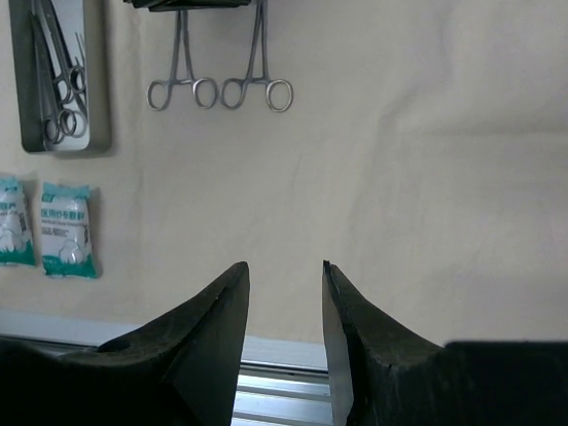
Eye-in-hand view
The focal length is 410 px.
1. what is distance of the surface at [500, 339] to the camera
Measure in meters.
That's 0.334 m.
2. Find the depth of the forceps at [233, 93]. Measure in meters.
About 0.385 m from the camera.
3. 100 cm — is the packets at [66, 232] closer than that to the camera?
Yes.
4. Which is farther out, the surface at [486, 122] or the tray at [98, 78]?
That's the tray at [98, 78].
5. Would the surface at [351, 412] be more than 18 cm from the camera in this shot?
No.
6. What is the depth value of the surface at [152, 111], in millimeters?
Maybe 410 mm.
